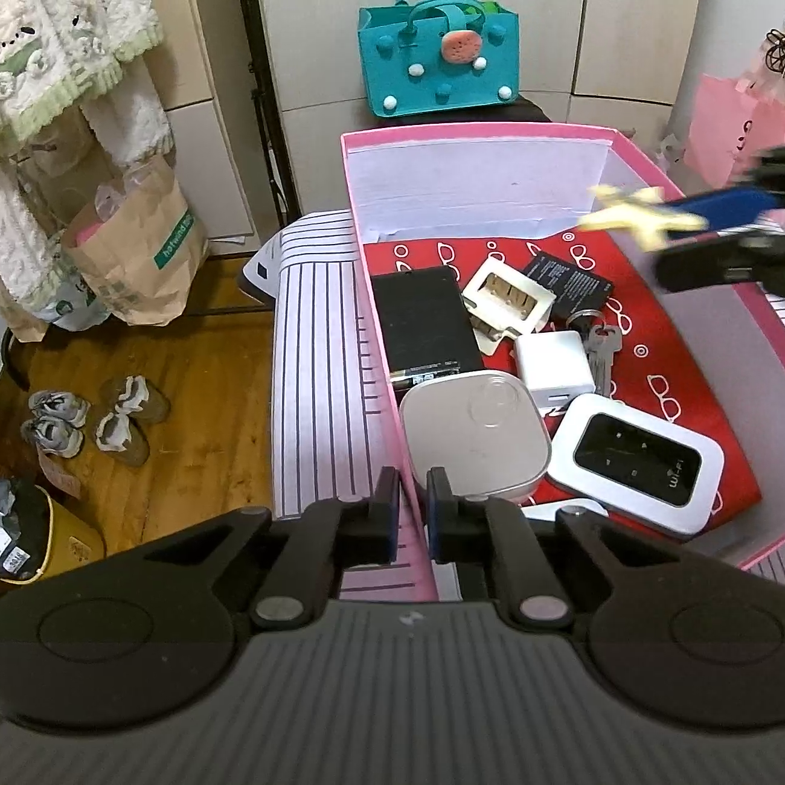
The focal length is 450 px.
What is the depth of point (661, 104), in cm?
95.2
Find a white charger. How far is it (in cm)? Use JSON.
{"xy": [554, 372], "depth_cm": 25.4}
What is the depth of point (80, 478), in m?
0.936
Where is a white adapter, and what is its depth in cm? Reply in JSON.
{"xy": [509, 299], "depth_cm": 28.6}
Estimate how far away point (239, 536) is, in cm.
7.4
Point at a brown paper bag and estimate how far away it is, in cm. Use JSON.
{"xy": [131, 254], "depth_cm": 83.7}
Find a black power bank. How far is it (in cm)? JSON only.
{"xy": [424, 326], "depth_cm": 27.3}
